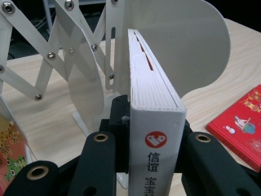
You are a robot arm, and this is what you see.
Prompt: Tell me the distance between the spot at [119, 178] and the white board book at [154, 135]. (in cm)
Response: 15.9 cm.

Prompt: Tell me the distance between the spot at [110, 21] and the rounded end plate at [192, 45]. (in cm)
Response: 10.3 cm.

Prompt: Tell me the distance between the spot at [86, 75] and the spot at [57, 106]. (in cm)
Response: 13.7 cm.

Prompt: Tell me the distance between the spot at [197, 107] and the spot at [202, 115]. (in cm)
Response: 1.8 cm.

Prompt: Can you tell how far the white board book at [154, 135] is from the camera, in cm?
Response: 6.3 cm.

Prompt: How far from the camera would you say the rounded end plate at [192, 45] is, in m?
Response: 0.158 m.

